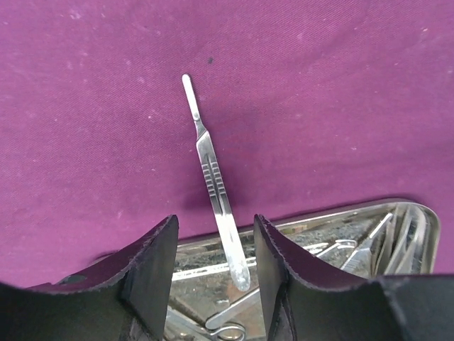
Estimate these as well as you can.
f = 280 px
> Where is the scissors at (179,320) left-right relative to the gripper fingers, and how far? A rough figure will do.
3 centimetres to the left
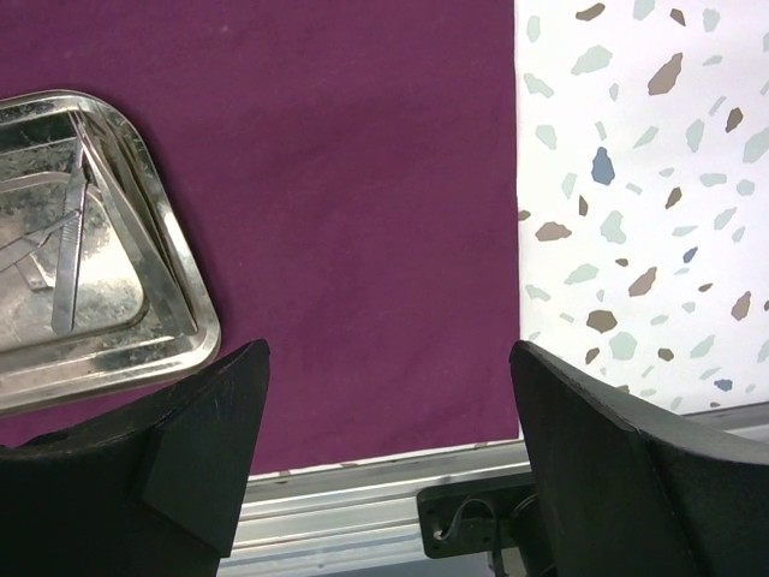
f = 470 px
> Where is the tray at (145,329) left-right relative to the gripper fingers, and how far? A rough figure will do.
15 centimetres to the left
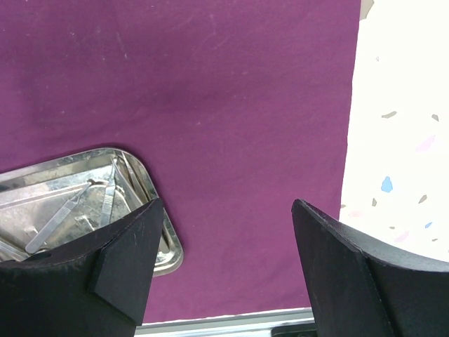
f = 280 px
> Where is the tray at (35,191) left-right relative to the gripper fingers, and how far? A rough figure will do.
19 centimetres to the left
